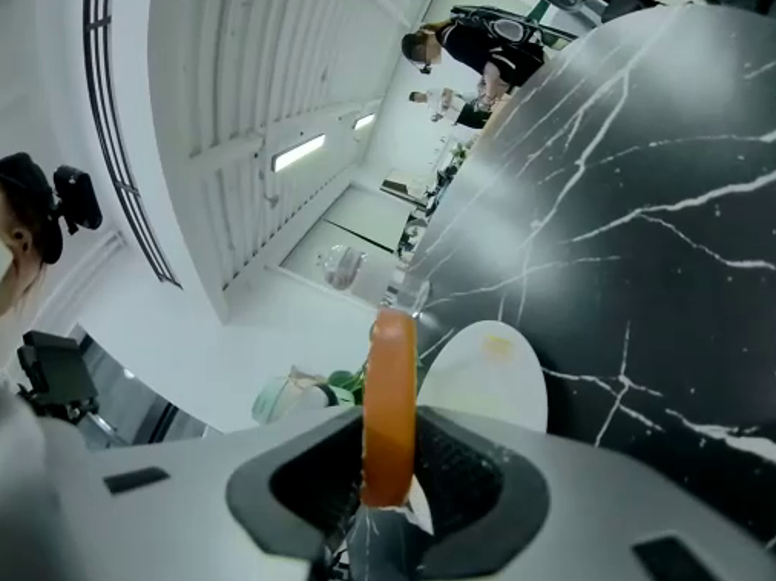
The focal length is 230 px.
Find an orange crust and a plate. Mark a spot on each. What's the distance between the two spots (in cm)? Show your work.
Orange crust: at (391, 402), depth ≈ 9.5 cm
Plate: at (486, 379), depth ≈ 14.9 cm
Difference across the image ≈ 6.9 cm
Depth difference = 14.9 - 9.5 = 5.4 cm
Straight-line distance = √(difference across the image² + depth difference²) = √(6.9² + 5.4²) = 8.8 cm
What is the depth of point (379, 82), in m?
4.013
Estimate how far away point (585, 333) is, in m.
0.093
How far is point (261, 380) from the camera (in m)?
2.532
